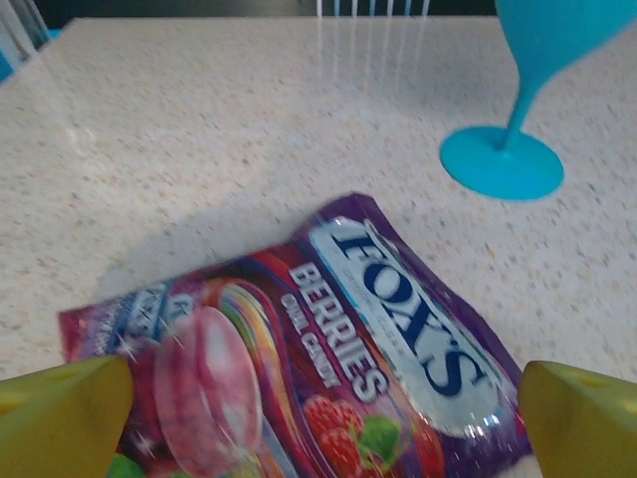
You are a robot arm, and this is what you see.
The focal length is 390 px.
- For this photo, is the goblet near (503, 164) or the wrapper near (328, 349) closer to the camera?
- The wrapper.
- What's the depth of pixel (413, 119) in this frame, in cm?
- 27.9cm.
- what's the real distance the wrapper near (328, 349) to the goblet near (503, 164)
Answer in cm.
- 17.5cm.
- Give me the range from the camera to pixel (410, 460). Answer in cm.
- 11.4cm.
- how far pixel (379, 93) from pixel (506, 330)
Answer in cm.
- 20.7cm.
- camera to pixel (379, 93) distance pls
Answer in cm.
- 30.3cm.
- nearer the camera? pixel (325, 166) or pixel (495, 40)
- Pixel (325, 166).
- What is the depth value of pixel (238, 404), in cm?
- 12.1cm.
